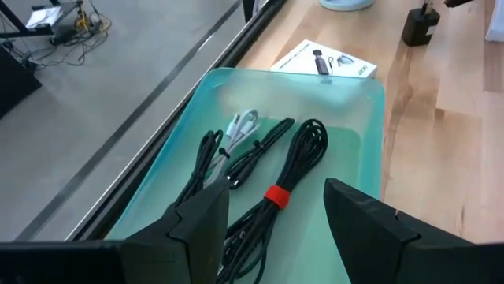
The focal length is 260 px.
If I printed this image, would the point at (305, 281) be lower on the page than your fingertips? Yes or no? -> Yes.
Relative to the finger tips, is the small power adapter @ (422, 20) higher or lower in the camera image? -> The small power adapter @ (422, 20) is higher in the camera image.
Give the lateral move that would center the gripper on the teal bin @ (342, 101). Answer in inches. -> 3.4 inches to the right, approximately.
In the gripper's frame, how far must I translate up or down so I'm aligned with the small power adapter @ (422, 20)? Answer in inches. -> Shift 3.8 inches up.
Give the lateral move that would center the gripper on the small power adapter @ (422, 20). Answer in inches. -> 8.5 inches to the right, approximately.
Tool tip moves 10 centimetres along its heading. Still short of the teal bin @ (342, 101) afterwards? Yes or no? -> yes
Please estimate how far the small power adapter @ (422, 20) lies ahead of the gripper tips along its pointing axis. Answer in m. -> 0.280 metres forward.
